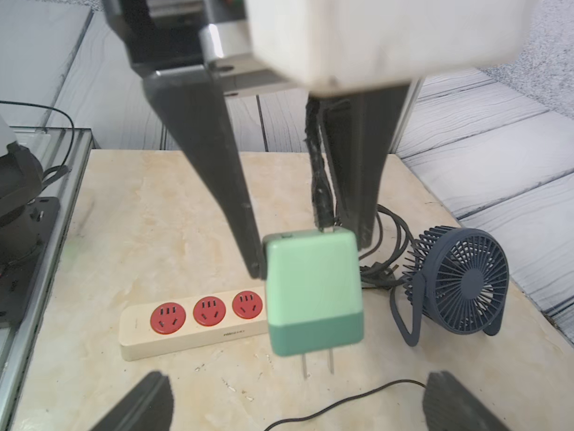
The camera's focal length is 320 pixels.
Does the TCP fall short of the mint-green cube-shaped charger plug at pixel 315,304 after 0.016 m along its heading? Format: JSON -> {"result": true}
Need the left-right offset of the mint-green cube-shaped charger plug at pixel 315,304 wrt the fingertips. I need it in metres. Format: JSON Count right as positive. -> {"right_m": 0.005}
